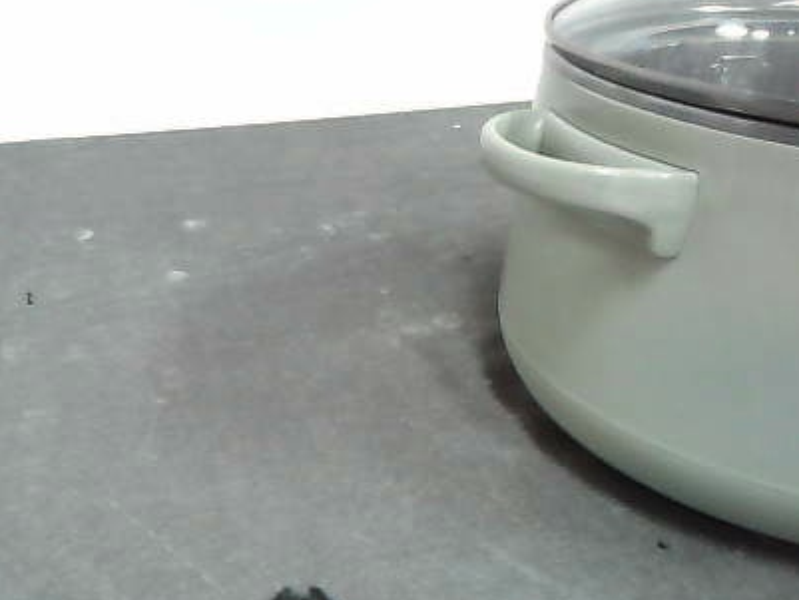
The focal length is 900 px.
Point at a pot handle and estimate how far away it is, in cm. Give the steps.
Position in the image: (592, 172)
Endpoints: (482, 133), (690, 220)
Apparent span = √((690 - 482)² + (220 - 133)²) = 225 px
Physical span ≈ 6.5 cm
Depth = focal length × physical span / apparent span = 900 × 6.5 / 225 = 26.0 cm
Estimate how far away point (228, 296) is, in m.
0.47
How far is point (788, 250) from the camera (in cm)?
23.4
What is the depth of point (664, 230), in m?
0.25
